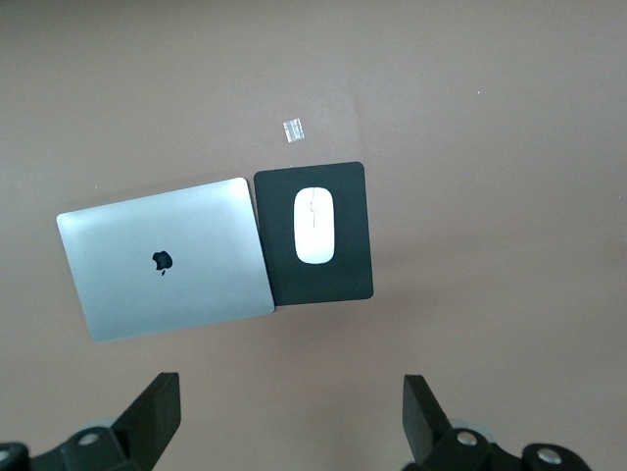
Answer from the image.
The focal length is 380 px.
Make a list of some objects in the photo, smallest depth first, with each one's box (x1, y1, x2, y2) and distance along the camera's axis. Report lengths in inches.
- white computer mouse: [294, 187, 335, 264]; 22.0 in
- silver laptop: [57, 179, 274, 341]; 22.7 in
- black mouse pad: [254, 162, 373, 305]; 22.8 in

